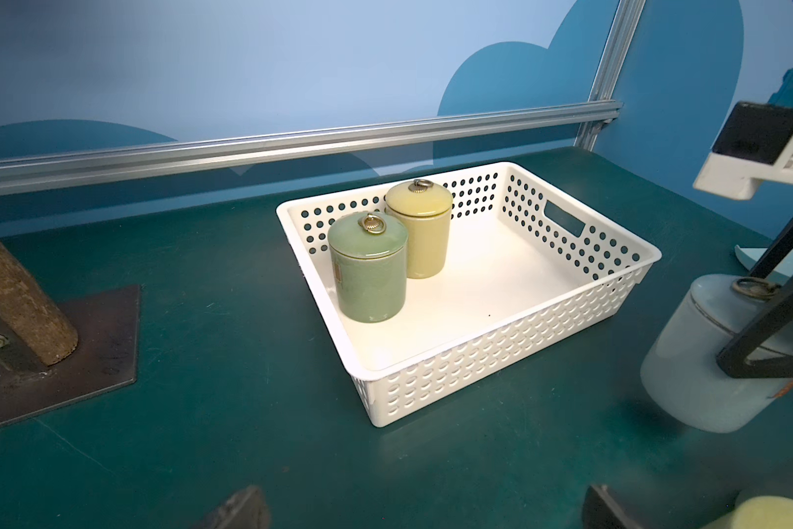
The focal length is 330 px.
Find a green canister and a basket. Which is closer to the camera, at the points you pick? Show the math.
Green canister: at (368, 239), depth ≈ 30.4 cm
Basket: at (545, 268), depth ≈ 42.3 cm
Comparison: 30.4 < 42.3
Closer to the camera: green canister
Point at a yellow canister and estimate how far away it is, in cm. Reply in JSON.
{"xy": [417, 200], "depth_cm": 35.6}
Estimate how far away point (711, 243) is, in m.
0.492
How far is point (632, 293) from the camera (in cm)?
40.2
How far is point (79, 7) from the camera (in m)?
0.365
